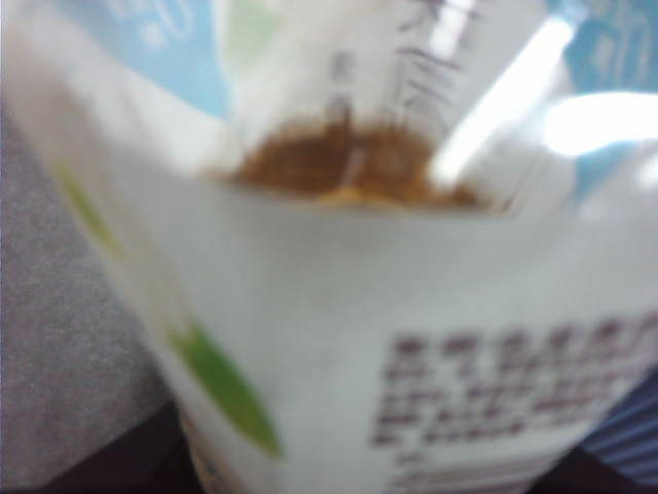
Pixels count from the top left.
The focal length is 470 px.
Operator: whats closer to the camera the spot at (39, 163) or the spot at (428, 402)
Robot: the spot at (428, 402)
Operator: whats closer to the camera the spot at (61, 414) or the spot at (588, 467)
Robot: the spot at (588, 467)
Operator: need distance the spot at (39, 163) to the spot at (82, 336)
Answer in inches.
Robot: 4.6 inches
